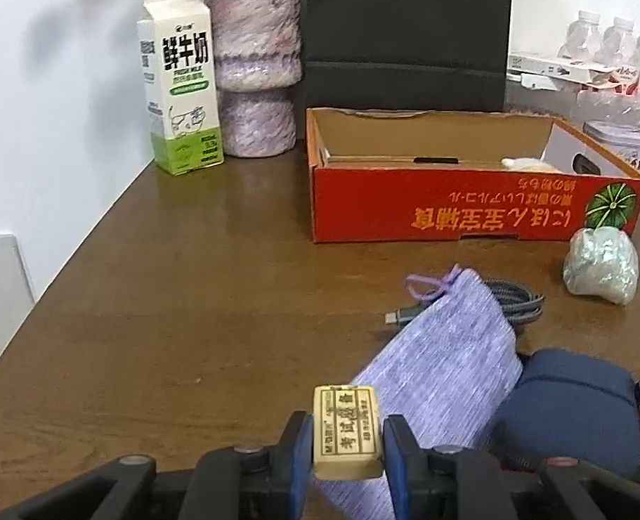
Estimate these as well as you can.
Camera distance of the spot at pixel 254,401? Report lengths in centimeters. 29.8 centimeters
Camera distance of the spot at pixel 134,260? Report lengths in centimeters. 44.9 centimeters
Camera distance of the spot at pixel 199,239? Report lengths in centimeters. 47.9 centimeters
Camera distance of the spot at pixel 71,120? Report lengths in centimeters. 76.9 centimeters
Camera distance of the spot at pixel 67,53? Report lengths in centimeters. 71.4 centimeters
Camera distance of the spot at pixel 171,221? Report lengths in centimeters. 52.1 centimeters
